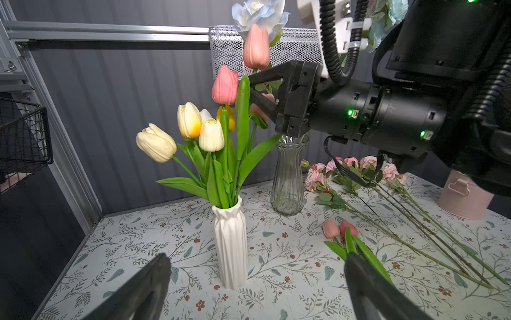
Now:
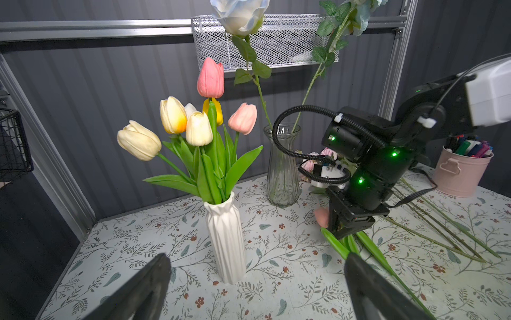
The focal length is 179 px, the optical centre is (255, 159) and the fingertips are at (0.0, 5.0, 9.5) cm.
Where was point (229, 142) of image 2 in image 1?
[239, 149]
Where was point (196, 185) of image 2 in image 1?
[206, 188]
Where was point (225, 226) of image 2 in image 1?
[231, 231]
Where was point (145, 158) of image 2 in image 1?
[161, 159]
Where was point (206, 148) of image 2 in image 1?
[217, 154]
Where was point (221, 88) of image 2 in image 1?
[234, 96]
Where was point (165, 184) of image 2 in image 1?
[176, 186]
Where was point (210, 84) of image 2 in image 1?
[223, 91]
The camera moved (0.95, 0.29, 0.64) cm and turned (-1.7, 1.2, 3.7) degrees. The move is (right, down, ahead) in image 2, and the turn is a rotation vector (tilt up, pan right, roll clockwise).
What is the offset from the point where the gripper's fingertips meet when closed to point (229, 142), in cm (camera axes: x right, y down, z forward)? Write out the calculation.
In image 1: (239, 149)
Lens distortion: small
With the camera's turn undone = (239, 149) rotated by (1.7, -1.2, -3.7) degrees = (234, 145)
Disparity in x = 234 - 229 = 5 px, too small to triangulate
Depth ~ 28.5 cm
Right of the camera ~ -4.1 cm
Down from the camera ~ -2.5 cm
From the fingertips = (right, down, depth) - fingertips = (-4.1, -2.5, 28.5) - (0.0, 5.0, 9.5) = (-4.1, -7.5, 19.0) cm
Between the fingers? no
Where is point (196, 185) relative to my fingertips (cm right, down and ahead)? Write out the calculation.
In image 1: (206, 188)
Lens distortion: small
With the camera's turn undone = (206, 188) rotated by (1.7, -1.2, -3.7) degrees = (204, 186)
Disparity in x = 204 - 196 = 8 px, too small to triangulate
Depth ~ 26.5 cm
Right of the camera ~ -8.7 cm
Down from the camera ~ 3.5 cm
From the fingertips = (right, down, depth) - fingertips = (-8.7, 3.5, 26.5) - (0.0, 5.0, 9.5) = (-8.7, -1.5, 17.0) cm
Between the fingers? no
